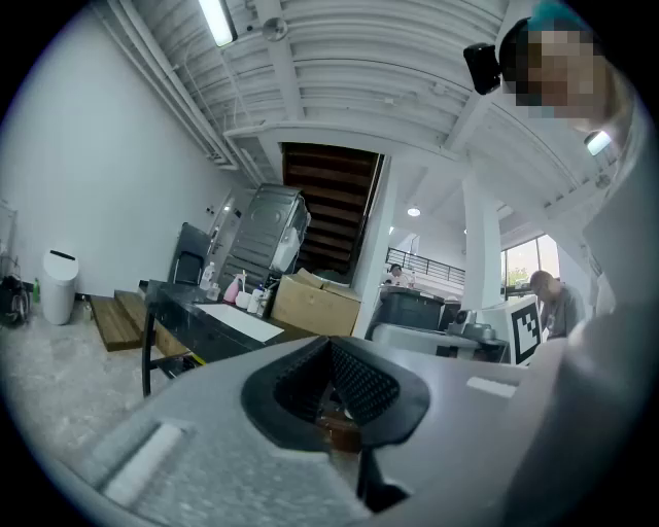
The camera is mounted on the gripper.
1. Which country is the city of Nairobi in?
Nairobi is in Kenya.
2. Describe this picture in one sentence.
A fisheye view of a white-walled workshop-like room with a dark table holding bottles and a cardboard box, a dark staircase behind it, and a few people on the right.
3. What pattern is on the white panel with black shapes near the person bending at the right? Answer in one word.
Checkered
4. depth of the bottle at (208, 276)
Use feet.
approximately 3.1 feet
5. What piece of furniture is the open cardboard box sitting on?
A black table
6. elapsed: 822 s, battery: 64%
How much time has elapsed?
822 seconds
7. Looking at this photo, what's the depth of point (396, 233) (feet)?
approximately 9.6 feet
